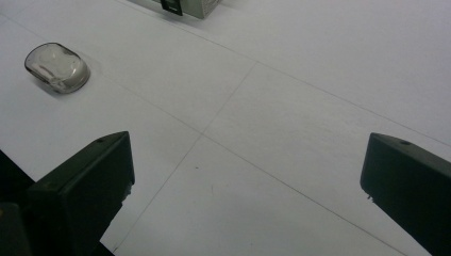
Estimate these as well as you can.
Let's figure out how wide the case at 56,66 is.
4.1 centimeters
